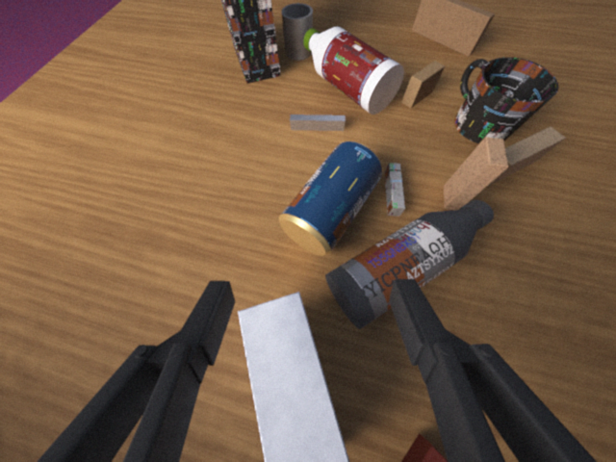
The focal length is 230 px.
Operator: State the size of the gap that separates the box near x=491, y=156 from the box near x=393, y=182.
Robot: Roughly 6 centimeters
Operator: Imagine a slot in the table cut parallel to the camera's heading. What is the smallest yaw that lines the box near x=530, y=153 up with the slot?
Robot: Roughly 65°
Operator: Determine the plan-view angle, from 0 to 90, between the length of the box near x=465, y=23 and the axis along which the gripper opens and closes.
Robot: Roughly 46°
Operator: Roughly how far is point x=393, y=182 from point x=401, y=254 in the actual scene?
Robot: Roughly 11 centimeters
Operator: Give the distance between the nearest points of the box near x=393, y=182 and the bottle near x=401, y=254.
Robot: Roughly 2 centimeters
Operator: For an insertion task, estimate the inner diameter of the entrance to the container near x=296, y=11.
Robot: Roughly 4 centimeters
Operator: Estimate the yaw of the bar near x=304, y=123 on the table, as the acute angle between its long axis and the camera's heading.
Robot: Roughly 85°
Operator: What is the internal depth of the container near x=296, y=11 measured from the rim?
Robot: Roughly 6 centimeters
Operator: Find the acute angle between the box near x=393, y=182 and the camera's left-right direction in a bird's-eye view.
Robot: Roughly 85°
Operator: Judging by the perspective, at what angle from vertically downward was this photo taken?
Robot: Roughly 25°
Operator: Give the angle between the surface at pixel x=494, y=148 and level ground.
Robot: Roughly 0°
